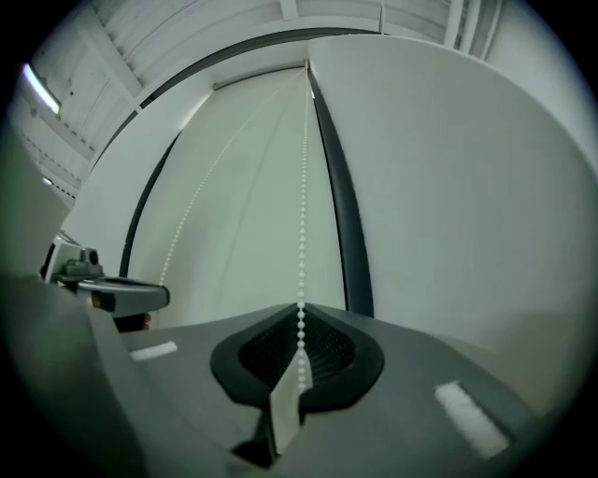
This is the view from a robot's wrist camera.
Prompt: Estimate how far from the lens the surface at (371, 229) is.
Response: 21.9 cm

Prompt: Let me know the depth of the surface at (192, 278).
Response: 26.7 cm

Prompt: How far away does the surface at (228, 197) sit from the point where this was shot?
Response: 32.2 cm

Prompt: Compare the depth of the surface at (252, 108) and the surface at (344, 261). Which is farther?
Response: the surface at (252, 108)

